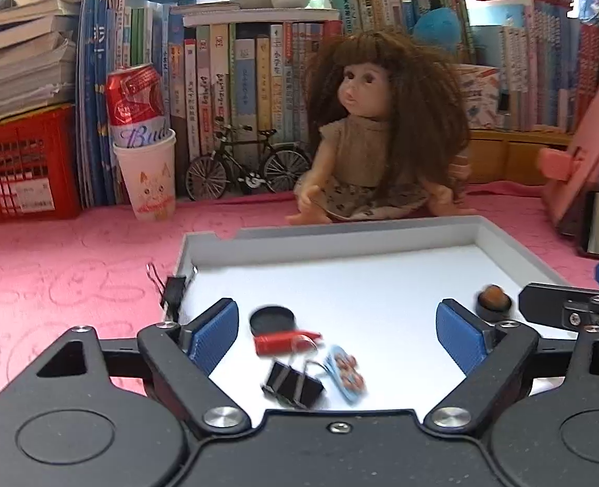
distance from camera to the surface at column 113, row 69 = 16.2 in
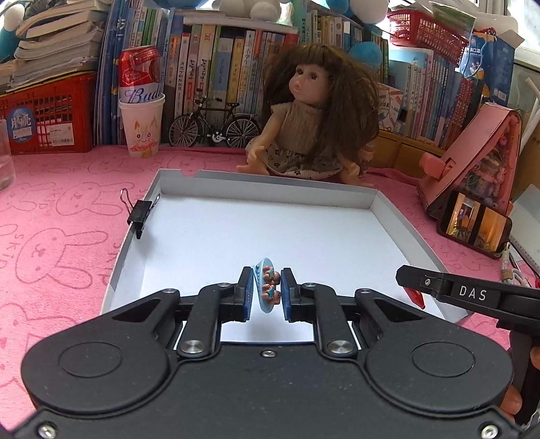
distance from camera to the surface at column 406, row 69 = 16.5 in
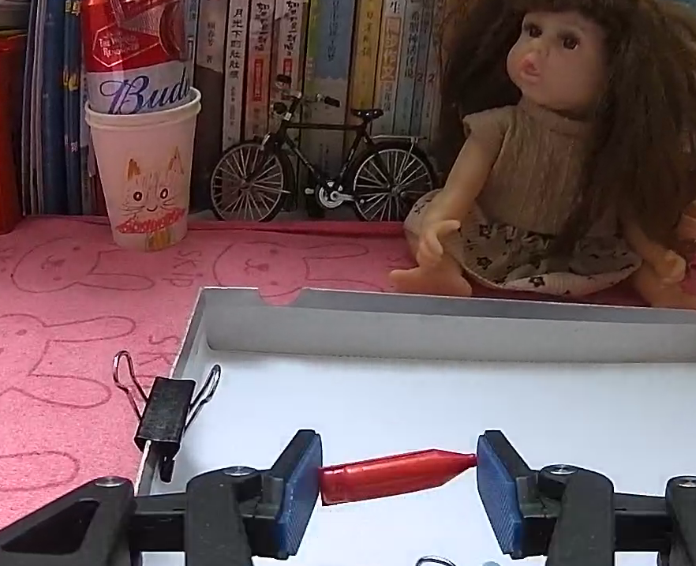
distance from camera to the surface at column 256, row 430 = 9.2 in
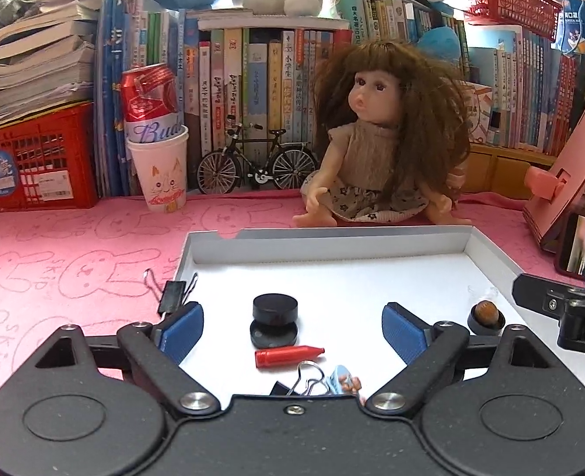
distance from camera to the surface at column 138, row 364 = 2.9 in
